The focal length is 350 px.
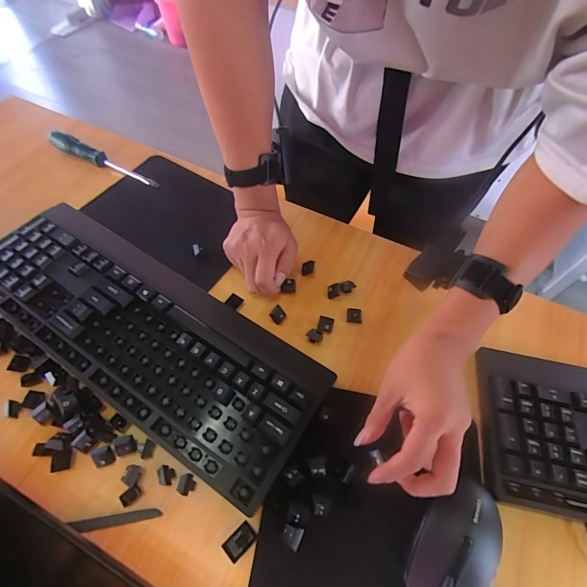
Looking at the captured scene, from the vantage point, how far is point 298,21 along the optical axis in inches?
18.08

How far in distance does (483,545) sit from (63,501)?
1.194 ft

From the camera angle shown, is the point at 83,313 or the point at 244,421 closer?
the point at 244,421

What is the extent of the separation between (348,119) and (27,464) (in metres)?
0.517

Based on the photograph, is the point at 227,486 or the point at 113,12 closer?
the point at 227,486

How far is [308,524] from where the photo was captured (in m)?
0.306

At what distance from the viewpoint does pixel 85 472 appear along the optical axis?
32.5 centimetres

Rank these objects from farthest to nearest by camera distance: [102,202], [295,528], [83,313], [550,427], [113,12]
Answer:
[113,12] → [102,202] → [83,313] → [550,427] → [295,528]

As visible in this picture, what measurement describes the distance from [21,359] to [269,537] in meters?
0.315

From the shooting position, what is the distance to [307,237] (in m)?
0.483

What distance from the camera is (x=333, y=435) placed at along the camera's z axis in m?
0.338

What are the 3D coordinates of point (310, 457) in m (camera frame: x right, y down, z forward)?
(0.016, 0.154, 0.327)

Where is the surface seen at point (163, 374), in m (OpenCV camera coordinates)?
(-0.134, 0.084, 0.360)

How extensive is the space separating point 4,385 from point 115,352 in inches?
4.71

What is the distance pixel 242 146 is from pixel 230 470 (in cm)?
32.9

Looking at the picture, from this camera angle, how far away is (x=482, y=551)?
28.1 cm

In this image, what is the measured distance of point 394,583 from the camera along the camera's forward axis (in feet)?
0.960

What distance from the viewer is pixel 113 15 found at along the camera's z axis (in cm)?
196.8

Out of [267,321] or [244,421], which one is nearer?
[244,421]

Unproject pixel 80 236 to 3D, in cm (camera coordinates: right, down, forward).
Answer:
(-27.2, -7.3, 44.4)

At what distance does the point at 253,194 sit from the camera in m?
0.429

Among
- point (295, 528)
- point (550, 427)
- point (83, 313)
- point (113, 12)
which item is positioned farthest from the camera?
point (113, 12)
